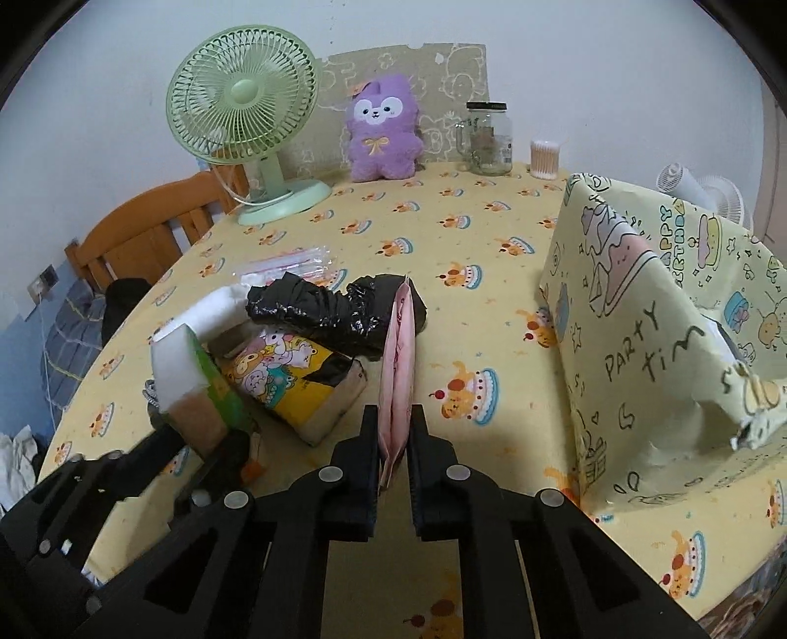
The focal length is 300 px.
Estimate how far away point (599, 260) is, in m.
0.100
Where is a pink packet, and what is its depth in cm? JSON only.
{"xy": [401, 354], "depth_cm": 10.8}
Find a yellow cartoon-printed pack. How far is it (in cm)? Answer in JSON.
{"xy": [295, 389], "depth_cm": 14.4}
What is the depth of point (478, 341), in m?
0.187
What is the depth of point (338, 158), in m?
0.567
